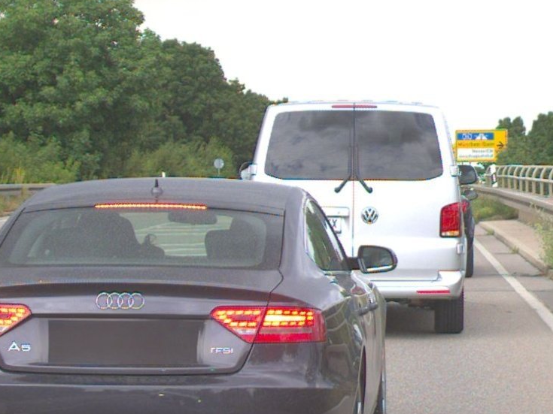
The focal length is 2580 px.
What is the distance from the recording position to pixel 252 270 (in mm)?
10419

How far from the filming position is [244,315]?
10004 mm

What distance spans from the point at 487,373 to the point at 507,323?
5209 millimetres

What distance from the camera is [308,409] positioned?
9.96m

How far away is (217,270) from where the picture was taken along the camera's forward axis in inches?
412

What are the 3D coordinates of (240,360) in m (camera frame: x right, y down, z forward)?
(-0.14, 0.59, 10.01)

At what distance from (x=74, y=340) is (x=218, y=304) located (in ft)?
1.94

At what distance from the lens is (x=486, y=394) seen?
644 inches

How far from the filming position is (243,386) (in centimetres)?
996

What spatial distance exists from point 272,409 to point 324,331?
16.4 inches

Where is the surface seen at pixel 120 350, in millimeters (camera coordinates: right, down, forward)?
(-606, 558, 10101)

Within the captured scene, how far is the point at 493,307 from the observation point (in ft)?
83.0

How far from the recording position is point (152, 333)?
10.0 meters

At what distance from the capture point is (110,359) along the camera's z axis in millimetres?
10053

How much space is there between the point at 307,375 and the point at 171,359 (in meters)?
0.55

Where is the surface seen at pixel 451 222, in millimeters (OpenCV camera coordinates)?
(1422, 119, 20895)

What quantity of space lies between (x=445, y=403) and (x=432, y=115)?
5.25 m
